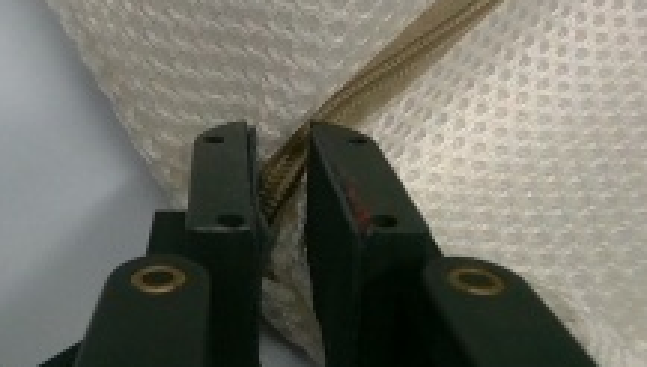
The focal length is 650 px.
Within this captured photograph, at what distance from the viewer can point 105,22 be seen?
0.315ft

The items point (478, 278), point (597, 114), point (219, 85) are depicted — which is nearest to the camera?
point (478, 278)

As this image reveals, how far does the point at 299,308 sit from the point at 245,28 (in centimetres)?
4.2

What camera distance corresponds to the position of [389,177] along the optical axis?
8.5 centimetres

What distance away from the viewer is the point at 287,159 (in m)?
0.099

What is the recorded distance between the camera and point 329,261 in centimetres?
8.5

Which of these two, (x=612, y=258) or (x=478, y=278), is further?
(x=612, y=258)

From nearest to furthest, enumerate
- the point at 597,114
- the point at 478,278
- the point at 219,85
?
the point at 478,278
the point at 219,85
the point at 597,114

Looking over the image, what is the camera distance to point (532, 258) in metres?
0.109

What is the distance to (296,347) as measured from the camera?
0.099 meters

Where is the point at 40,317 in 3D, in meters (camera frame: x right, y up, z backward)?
(-0.047, -0.023, -0.103)

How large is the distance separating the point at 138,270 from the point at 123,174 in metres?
0.048

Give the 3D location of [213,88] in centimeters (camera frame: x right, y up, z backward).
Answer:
(-1.7, 1.5, -9.7)

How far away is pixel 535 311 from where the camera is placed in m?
0.068

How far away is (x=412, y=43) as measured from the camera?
105 millimetres

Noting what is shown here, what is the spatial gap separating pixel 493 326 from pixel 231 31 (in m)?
0.055

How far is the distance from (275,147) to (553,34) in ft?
0.200

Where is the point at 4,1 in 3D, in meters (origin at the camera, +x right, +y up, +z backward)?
(-0.064, 0.037, -0.120)

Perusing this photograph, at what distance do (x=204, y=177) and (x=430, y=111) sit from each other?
4.6 centimetres

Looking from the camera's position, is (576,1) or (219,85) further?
(576,1)

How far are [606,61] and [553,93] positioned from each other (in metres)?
0.016

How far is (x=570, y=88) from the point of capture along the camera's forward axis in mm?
127
